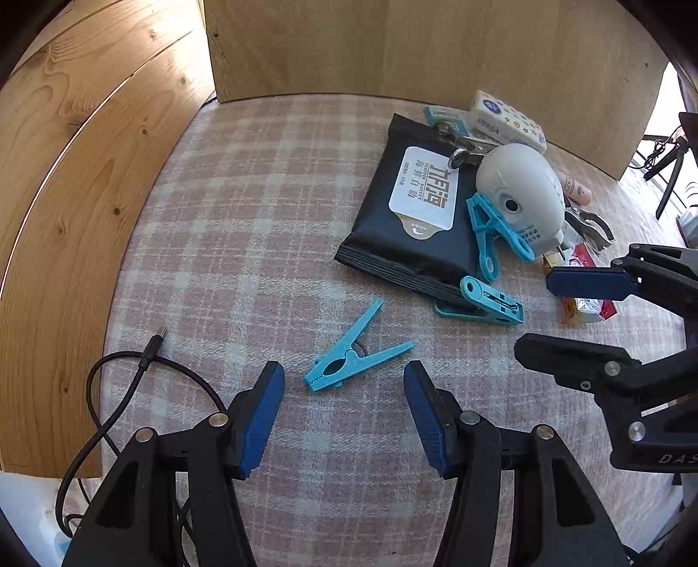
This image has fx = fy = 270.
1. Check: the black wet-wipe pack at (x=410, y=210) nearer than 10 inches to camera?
Yes
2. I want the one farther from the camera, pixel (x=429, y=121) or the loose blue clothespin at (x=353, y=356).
Pixel (x=429, y=121)
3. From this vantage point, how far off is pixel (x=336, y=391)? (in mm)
About 133 millimeters
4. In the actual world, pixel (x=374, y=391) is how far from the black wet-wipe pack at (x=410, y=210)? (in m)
About 0.108 meters
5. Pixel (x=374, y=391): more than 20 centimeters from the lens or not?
No
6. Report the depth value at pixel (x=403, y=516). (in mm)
About 108 millimeters
